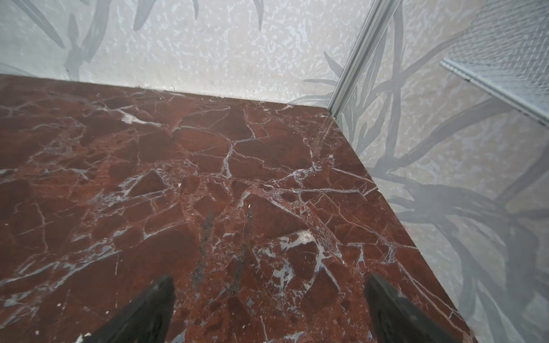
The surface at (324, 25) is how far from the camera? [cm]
Maybe 42.1 cm.
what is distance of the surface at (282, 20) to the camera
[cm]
Roughly 40.0 cm from the viewpoint.
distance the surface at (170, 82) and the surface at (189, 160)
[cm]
Roughly 23.7 cm in a straight line.
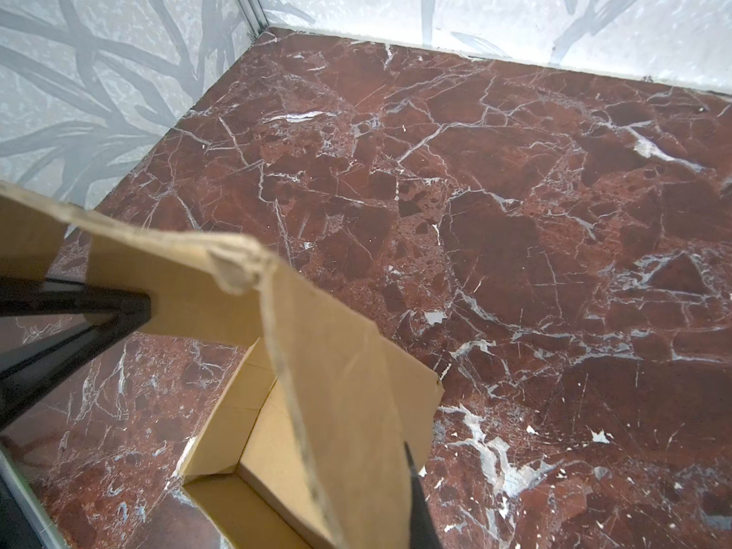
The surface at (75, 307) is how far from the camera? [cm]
Maybe 14.5 cm.
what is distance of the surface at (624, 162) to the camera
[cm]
Roughly 32.2 cm from the viewpoint.
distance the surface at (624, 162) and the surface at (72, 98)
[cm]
Roughly 77.4 cm in a straight line.
